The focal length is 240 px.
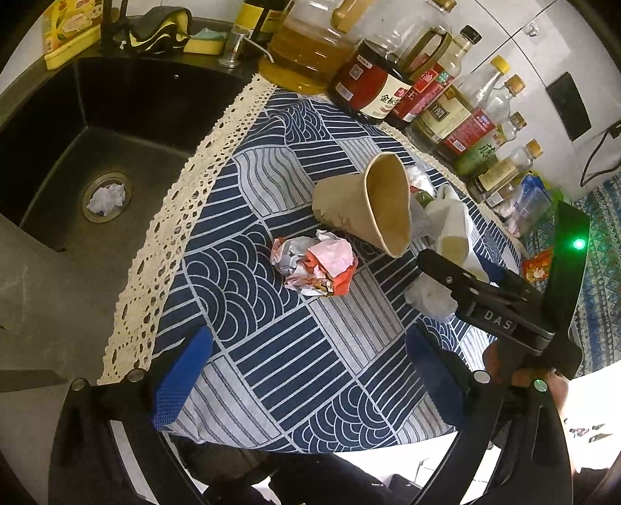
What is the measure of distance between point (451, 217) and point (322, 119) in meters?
0.206

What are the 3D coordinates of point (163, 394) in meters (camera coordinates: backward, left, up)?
(-0.060, 0.050, -0.048)

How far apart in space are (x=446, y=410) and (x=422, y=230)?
0.181m

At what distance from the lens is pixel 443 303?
0.636 feet

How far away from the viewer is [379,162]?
162mm

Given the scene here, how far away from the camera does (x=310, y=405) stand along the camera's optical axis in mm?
154

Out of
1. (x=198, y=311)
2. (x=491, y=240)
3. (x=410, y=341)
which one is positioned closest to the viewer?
(x=410, y=341)

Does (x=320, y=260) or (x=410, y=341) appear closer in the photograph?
(x=410, y=341)

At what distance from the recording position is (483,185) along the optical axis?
38.6 cm

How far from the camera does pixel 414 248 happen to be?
267 mm

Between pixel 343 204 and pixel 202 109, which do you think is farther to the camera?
pixel 202 109

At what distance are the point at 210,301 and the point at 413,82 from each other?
372mm

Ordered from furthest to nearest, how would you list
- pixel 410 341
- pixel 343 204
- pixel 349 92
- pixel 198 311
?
pixel 349 92 → pixel 343 204 → pixel 198 311 → pixel 410 341

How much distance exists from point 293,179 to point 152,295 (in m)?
0.163

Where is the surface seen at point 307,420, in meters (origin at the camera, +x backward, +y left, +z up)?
(-0.148, 0.003, -0.123)

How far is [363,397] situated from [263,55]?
434 mm

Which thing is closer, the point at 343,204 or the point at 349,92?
the point at 343,204

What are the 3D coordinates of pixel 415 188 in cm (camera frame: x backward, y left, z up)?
(-24.4, -11.6, 7.1)

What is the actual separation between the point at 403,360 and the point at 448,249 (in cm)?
11.4

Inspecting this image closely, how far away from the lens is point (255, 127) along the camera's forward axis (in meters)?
0.232

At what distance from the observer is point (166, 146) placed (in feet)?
1.231

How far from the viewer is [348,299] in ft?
0.671

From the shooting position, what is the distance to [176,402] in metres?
0.067
